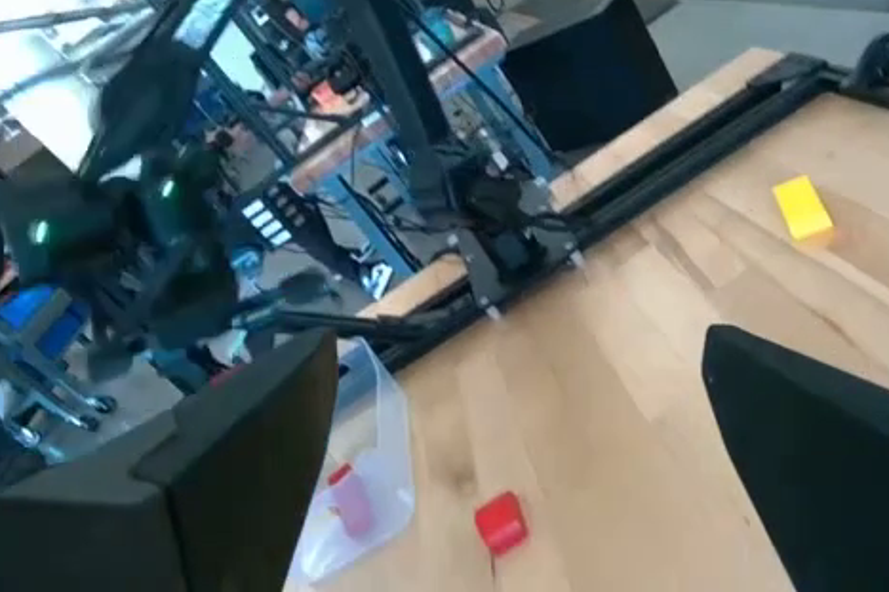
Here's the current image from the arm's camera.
fingertips to the red block at 499,516 along approach axis (millimeters): 247
